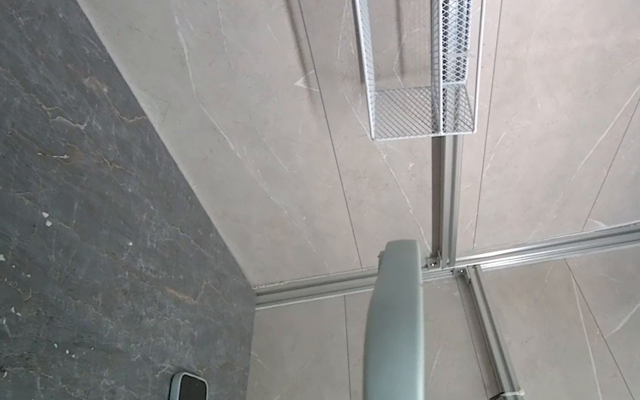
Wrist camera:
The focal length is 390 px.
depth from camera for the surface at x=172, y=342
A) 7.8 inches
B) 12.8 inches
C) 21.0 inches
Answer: C
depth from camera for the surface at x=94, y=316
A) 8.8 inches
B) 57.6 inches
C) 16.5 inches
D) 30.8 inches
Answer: C
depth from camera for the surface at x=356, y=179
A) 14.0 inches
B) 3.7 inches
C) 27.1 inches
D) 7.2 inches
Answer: C
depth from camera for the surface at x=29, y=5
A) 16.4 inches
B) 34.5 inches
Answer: A
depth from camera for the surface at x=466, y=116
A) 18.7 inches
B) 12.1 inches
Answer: A
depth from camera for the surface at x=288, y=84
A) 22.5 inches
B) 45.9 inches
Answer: A
